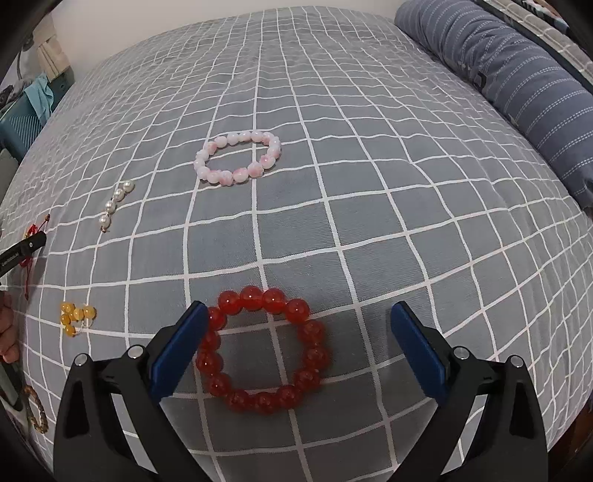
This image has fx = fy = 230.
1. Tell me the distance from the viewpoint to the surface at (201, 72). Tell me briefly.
Around 0.322 meters.
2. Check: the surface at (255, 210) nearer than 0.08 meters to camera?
no
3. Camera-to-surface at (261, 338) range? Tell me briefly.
0.114 meters, roughly.
